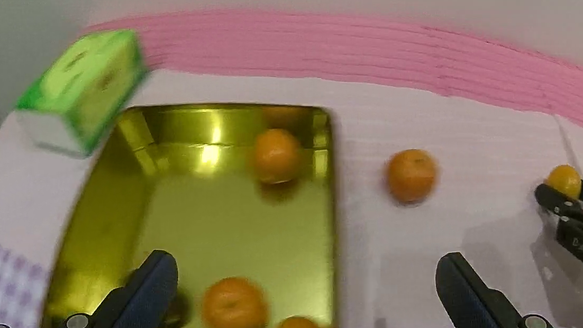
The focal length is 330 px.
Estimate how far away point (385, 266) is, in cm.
20.9
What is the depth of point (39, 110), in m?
0.226
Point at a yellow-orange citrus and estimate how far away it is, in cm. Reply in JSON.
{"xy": [564, 180], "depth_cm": 21.6}
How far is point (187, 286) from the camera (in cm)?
19.6
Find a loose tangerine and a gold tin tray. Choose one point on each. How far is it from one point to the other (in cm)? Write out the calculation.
Loose tangerine: pixel (411, 174), depth ≈ 22.2 cm
Gold tin tray: pixel (103, 205), depth ≈ 20.9 cm
Gap across the image ≈ 22.7 cm
Depth gap = 22.2 - 20.9 = 1.3 cm
Straight-line distance = √(gap across the image² + depth gap²) = √(22.7² + 1.3²) = 22.7 cm
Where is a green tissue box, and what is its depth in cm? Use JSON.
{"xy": [85, 91], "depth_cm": 24.3}
